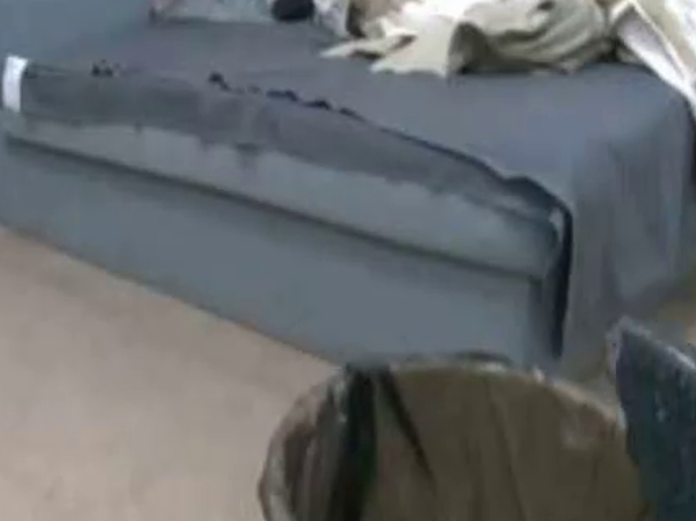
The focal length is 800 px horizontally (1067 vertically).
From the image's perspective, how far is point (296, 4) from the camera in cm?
176.7

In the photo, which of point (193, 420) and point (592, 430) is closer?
point (592, 430)

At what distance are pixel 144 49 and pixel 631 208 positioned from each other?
910mm

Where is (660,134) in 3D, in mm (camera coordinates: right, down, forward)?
(380, -114, 1110)

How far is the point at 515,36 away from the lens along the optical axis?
124.2cm

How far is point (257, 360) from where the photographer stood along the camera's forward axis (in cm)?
122.0

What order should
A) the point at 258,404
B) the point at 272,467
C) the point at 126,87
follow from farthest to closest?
1. the point at 126,87
2. the point at 258,404
3. the point at 272,467

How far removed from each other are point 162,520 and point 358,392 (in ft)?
1.333

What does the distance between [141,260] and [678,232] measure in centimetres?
85.1

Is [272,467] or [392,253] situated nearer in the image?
[272,467]

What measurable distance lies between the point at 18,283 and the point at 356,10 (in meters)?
0.747

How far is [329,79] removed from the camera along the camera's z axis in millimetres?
1256

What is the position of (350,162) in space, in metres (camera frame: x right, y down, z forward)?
(-0.001, -0.095, 1.088)

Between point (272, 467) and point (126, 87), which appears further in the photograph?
point (126, 87)

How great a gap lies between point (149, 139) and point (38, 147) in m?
0.390

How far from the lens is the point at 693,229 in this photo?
123.4 cm

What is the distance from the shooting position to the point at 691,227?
122.5 cm

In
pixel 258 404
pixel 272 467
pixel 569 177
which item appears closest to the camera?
pixel 272 467

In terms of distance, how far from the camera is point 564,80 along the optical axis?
121.0 centimetres

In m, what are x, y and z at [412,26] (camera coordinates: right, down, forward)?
(0.100, -0.291, 1.420)

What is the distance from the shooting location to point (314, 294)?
120.1 cm

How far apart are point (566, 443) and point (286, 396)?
603 millimetres

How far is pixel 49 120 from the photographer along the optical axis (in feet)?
4.886
